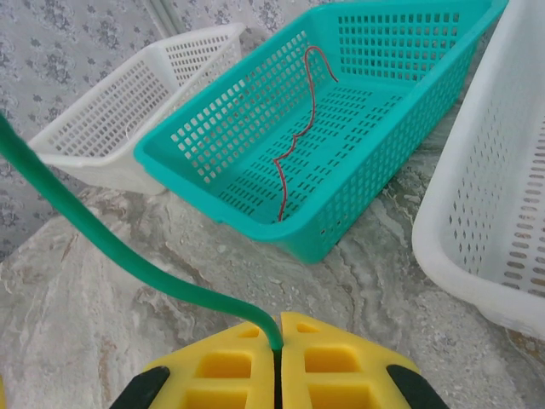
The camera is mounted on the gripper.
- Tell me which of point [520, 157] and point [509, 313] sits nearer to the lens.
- Point [509, 313] is nearer.
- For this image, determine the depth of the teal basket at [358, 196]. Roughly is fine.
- Depth: 30 centimetres.
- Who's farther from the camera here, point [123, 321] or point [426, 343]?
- Point [123, 321] is deeper.
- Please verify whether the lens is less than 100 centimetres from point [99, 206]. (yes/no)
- Yes.
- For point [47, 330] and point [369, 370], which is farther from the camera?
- Looks like point [47, 330].
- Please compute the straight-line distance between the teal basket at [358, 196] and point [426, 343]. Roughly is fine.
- Around 13 centimetres, point to point.
